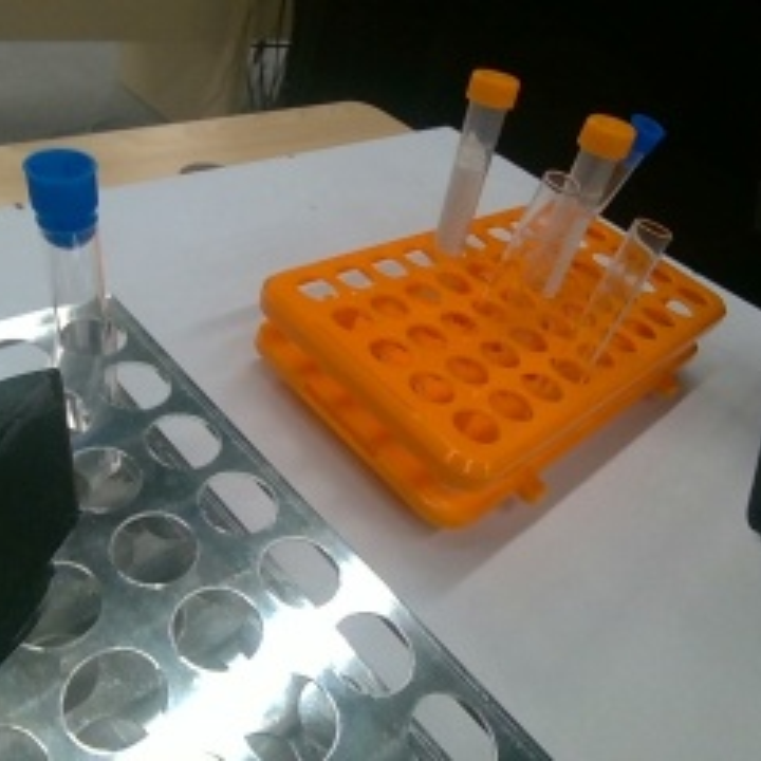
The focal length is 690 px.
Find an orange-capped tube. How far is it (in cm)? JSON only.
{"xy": [489, 93], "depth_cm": 29.5}
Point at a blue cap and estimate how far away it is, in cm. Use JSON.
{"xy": [61, 166], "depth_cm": 16.5}
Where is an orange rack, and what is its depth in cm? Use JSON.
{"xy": [426, 356], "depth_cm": 27.4}
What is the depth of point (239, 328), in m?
0.335
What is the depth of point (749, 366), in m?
0.432
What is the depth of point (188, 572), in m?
0.149
